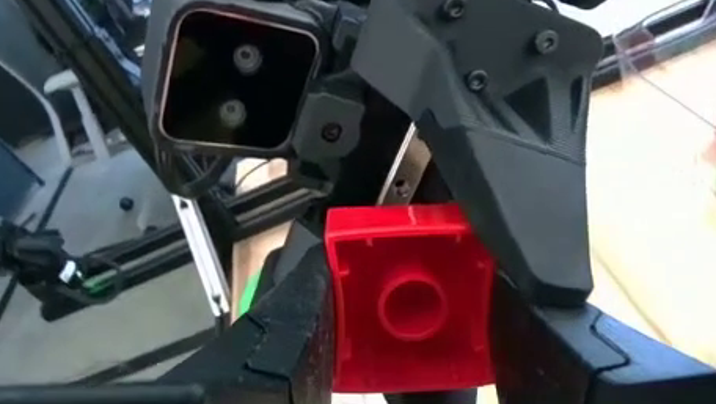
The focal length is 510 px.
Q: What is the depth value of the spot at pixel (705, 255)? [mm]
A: Approximately 424mm.
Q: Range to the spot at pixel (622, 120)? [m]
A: Approximately 0.574m.
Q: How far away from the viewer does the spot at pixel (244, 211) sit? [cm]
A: Approximately 69.4cm.
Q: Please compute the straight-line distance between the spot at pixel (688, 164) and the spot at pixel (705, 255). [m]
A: Approximately 0.115m.
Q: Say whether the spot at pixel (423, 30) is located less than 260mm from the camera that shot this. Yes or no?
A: Yes.
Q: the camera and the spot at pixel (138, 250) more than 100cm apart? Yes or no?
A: No.
